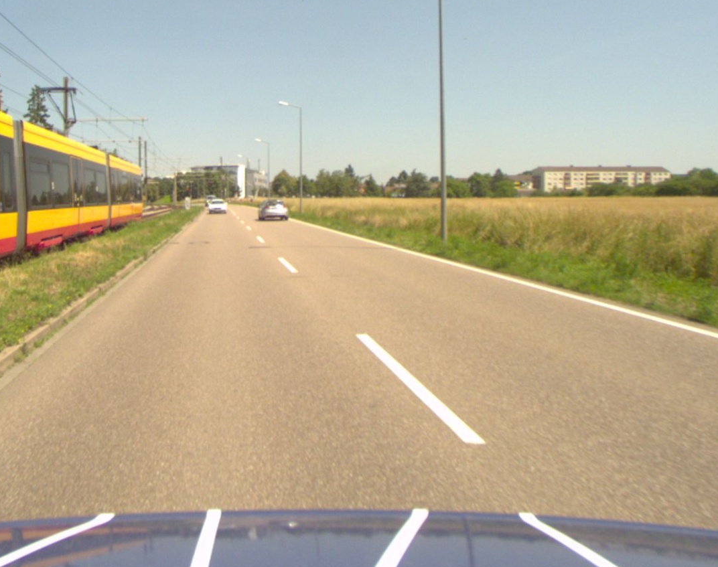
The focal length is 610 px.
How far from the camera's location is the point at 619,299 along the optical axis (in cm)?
989

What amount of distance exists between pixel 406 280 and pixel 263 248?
318 inches

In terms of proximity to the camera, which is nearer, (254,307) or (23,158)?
(254,307)

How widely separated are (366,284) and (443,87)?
25.7 ft

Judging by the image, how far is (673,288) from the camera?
10.2 metres

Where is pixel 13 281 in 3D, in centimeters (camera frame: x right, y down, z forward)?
(-593, 4, 951)

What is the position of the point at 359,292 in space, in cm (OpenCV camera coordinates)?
(-12, 14, 1065)

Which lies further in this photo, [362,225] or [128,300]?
[362,225]

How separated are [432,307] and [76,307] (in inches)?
205

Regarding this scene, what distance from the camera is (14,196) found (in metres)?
11.5

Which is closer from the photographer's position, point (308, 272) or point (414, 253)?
point (308, 272)

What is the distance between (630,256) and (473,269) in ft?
9.53

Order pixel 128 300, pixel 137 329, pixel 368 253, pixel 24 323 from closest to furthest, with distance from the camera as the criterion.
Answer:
pixel 24 323
pixel 137 329
pixel 128 300
pixel 368 253

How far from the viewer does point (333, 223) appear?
1224 inches

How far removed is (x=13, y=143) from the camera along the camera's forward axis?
11.6 metres

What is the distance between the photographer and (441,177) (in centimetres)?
1728

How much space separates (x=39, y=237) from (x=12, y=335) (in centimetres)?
825

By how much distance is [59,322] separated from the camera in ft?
24.1

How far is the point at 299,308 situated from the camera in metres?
9.26

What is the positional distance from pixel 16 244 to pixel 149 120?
111 feet

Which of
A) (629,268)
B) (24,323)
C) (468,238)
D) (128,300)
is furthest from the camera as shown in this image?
(468,238)

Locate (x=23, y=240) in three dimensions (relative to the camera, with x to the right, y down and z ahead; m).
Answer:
(-7.56, -0.88, 12.40)

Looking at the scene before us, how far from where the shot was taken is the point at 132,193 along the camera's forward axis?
28066 mm
